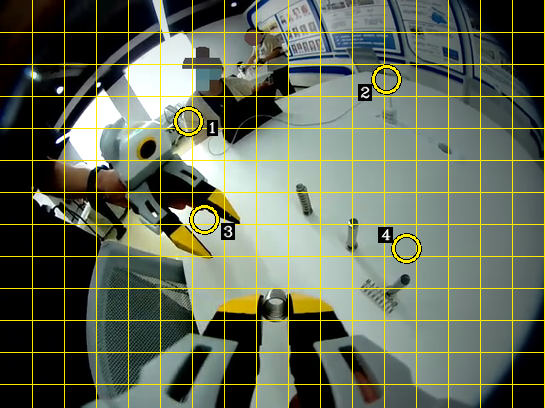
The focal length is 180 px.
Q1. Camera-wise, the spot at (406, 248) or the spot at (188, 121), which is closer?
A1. spot at (406, 248)

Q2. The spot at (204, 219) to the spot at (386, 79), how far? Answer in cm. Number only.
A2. 102.6

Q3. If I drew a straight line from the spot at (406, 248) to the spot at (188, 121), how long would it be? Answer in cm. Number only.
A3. 93.6

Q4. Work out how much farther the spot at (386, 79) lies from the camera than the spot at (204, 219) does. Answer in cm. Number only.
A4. 24.8

